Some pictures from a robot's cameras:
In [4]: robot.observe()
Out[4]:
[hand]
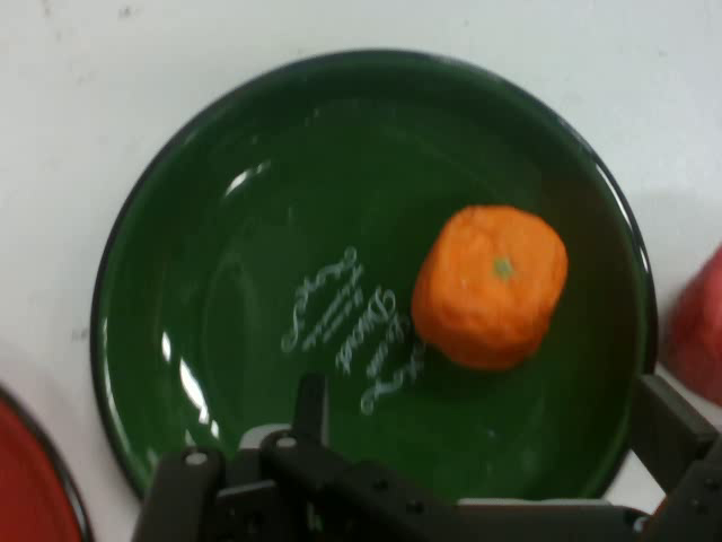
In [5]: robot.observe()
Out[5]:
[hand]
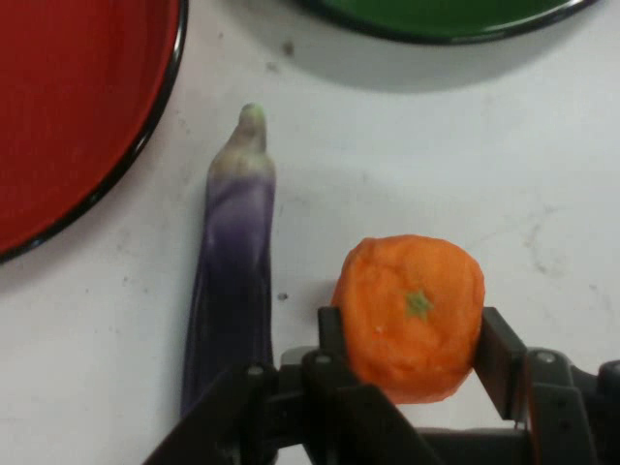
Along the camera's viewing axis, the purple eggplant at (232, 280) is 241 mm out.
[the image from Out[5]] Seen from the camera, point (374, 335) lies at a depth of 168 mm.
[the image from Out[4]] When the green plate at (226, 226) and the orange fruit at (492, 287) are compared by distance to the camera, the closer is the orange fruit.
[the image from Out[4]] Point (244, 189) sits 313 mm from the camera.
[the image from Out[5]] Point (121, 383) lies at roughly 265 mm from the camera.
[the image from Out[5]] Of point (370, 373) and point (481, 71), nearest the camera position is point (370, 373).
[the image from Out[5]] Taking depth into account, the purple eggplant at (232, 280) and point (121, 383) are 75 mm apart.
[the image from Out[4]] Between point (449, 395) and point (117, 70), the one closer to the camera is point (449, 395).
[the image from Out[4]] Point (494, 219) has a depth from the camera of 257 mm.
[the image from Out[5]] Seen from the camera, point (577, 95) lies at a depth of 270 mm.
